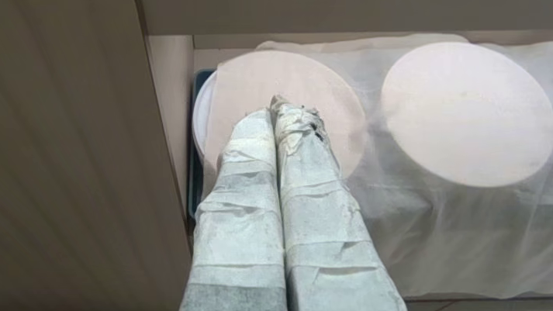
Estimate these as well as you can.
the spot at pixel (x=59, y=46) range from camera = 33.1cm
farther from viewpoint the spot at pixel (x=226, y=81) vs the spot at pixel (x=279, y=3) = the spot at pixel (x=226, y=81)
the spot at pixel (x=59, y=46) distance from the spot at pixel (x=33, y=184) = 22.4cm
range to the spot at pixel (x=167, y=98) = 46.4cm
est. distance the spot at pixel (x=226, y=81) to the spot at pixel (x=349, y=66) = 19.0cm
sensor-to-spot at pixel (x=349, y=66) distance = 76.2cm
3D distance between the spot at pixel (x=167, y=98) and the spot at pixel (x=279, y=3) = 17.7cm
